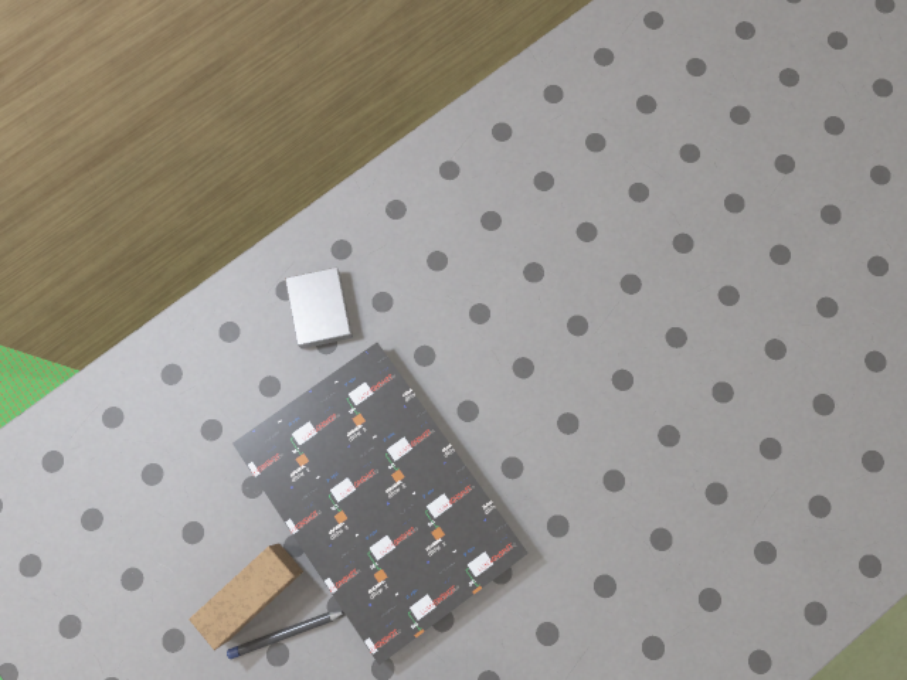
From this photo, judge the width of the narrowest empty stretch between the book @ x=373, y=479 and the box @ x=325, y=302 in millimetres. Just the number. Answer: 18
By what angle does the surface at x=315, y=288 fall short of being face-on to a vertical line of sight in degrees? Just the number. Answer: 0
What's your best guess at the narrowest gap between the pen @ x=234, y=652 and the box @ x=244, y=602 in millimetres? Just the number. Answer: 5
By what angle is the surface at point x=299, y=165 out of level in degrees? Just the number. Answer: 90
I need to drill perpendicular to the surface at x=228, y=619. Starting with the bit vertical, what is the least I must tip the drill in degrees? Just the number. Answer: 0
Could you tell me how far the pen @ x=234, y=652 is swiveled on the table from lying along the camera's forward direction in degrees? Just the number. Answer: 72
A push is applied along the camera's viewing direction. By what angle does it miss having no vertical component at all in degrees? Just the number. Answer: 79
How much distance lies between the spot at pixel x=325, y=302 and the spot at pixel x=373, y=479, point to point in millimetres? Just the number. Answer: 149
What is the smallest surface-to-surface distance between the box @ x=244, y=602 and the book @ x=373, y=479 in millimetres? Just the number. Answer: 12
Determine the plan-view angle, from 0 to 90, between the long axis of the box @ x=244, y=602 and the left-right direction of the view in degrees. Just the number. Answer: 43
